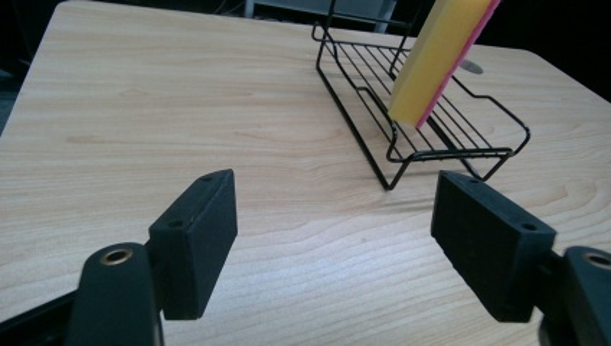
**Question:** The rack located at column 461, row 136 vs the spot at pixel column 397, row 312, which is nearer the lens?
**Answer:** The spot at pixel column 397, row 312.

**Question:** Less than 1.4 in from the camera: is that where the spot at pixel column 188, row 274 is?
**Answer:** No.

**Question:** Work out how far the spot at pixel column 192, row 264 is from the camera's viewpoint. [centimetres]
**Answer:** 6.8 cm.

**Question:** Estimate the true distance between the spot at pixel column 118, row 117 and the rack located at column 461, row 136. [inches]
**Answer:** 13.2 in.

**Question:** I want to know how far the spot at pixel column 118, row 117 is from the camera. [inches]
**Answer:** 9.5 in.

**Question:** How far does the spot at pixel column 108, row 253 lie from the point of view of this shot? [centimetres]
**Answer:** 6.4 cm.

